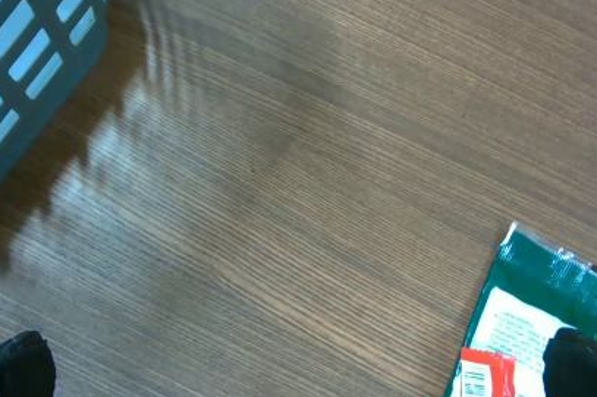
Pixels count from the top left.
After mirroring the image top-to-bottom, on which side of the gripper, left or right, would the red packet near x=487, y=391 sit?
[a] right [b] left
a
From the camera's view, which way, right or left, would the gripper need to slide to meet the green package?
[a] left [b] right
b
